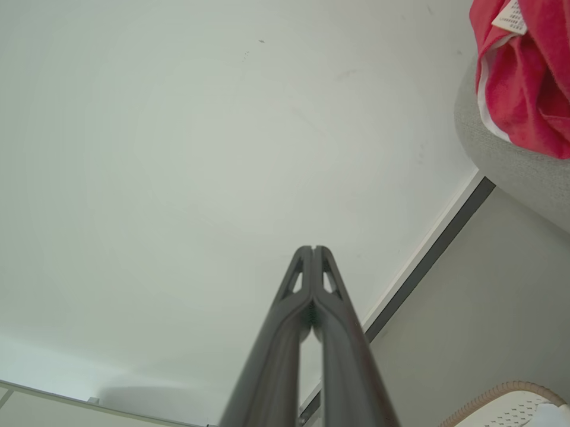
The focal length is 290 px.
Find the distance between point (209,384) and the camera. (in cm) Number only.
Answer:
96.5
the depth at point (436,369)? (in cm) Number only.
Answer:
58.8
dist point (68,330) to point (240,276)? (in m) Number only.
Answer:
0.555
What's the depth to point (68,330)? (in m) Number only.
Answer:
0.869
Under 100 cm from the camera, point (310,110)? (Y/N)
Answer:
Y
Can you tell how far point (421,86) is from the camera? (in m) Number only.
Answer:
0.547
